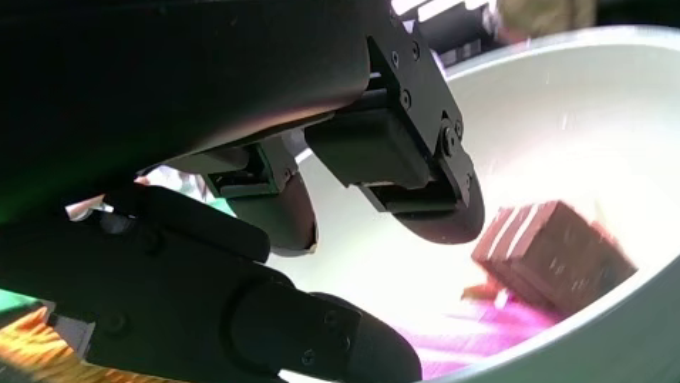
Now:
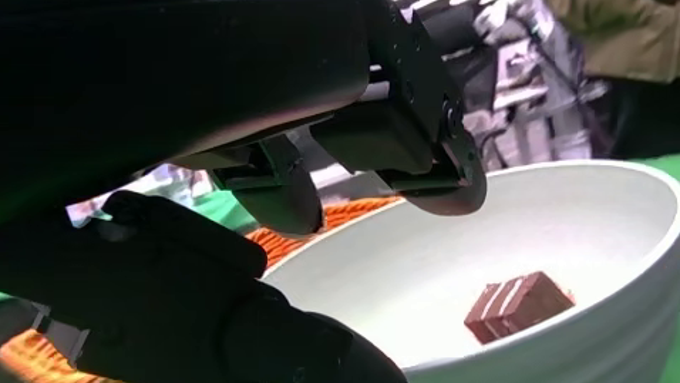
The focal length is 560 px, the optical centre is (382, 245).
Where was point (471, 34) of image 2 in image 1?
[477, 29]
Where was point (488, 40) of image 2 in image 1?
[495, 34]
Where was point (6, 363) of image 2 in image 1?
out of view
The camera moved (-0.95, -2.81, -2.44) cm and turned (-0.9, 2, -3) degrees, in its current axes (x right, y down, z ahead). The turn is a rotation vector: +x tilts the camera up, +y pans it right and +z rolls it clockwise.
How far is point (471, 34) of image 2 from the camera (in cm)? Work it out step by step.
Match in image 1: (477, 29)
Lens distortion: small
Corrected for the turn = (477, 29) rotated by (0.9, -2, 3) degrees = (469, 25)
Shift in y = 25 - 34 = -9 px, too small to triangulate
Estimated depth: about 219.9 cm
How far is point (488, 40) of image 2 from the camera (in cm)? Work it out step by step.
Match in image 1: (495, 34)
Lens distortion: small
Corrected for the turn = (495, 34) rotated by (0.9, -2, 3) degrees = (486, 31)
Shift in y = 31 - 40 = -9 px, too small to triangulate
Estimated depth: about 224.8 cm
